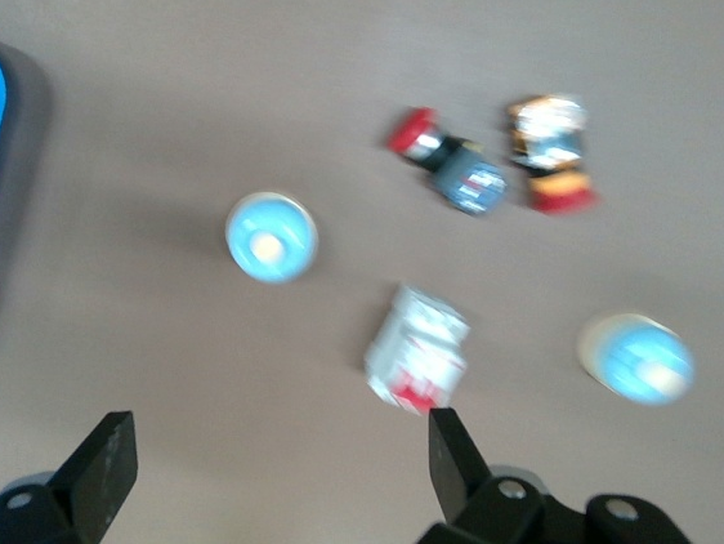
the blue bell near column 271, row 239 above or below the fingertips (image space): above
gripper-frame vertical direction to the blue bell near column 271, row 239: up
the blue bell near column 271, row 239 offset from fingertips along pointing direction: 17 cm
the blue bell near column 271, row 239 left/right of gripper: left
